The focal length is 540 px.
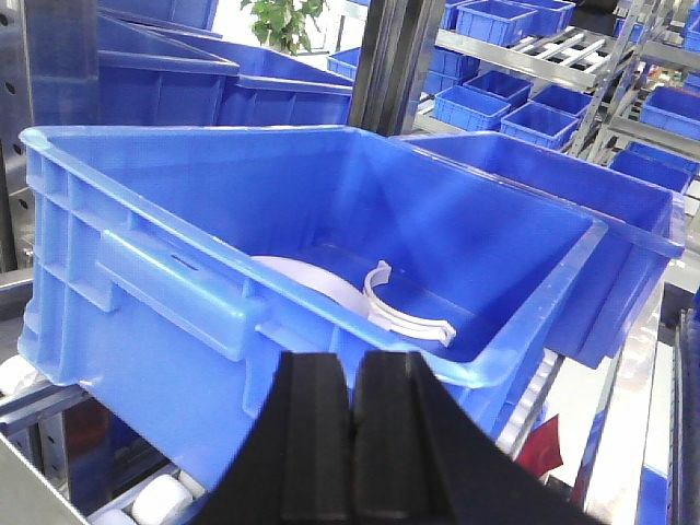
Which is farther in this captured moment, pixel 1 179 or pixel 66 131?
pixel 1 179

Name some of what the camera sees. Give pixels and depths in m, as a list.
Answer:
- blue plastic bin (165, 275): 0.269 m

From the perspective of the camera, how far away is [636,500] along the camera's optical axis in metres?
0.407

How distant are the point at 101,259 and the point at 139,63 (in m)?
0.416

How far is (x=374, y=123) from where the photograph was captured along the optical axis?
3.211ft

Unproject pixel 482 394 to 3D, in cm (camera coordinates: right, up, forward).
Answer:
(6.0, -6.8, 25.0)

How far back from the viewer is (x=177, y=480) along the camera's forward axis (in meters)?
0.339

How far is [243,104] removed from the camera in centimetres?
81.2

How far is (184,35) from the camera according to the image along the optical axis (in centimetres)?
103.3

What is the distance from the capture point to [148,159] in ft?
1.363

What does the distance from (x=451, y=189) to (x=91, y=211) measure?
408mm

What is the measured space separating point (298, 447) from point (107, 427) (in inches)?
15.31

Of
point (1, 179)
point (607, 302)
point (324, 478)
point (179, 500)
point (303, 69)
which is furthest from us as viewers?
point (303, 69)

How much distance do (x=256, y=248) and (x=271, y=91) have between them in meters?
0.350

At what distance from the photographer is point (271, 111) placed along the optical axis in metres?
0.865

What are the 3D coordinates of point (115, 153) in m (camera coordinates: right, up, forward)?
(-0.168, 0.067, 0.389)

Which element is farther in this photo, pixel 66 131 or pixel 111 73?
pixel 111 73

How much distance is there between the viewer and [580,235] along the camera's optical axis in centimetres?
55.4
